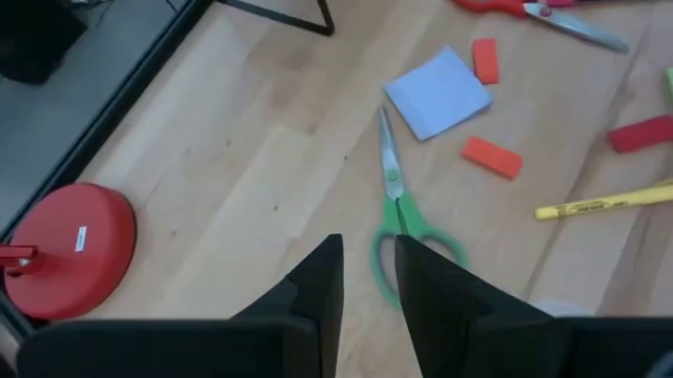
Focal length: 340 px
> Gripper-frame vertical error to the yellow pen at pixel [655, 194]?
down by 1.3 in
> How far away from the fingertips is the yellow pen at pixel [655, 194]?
10.7 in
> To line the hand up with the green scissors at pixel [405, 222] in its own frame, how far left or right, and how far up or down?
right by 1.8 in and down by 2.7 in
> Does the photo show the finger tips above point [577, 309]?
yes
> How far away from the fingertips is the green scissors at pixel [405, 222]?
7.4 in
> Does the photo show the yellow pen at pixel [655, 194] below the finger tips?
no
